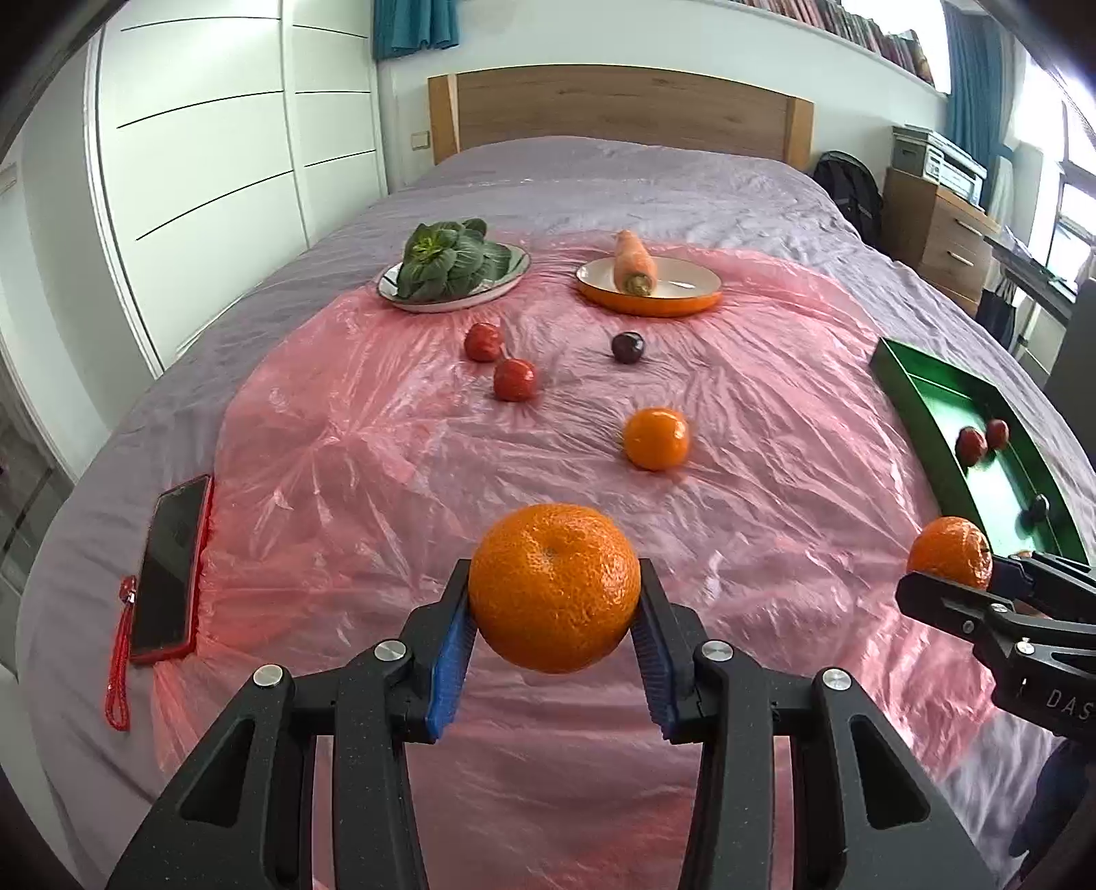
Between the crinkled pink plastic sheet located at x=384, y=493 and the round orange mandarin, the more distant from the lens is the crinkled pink plastic sheet.
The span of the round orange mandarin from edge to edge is 0.04 m.
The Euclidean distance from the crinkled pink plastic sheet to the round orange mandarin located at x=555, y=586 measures 0.18 m.
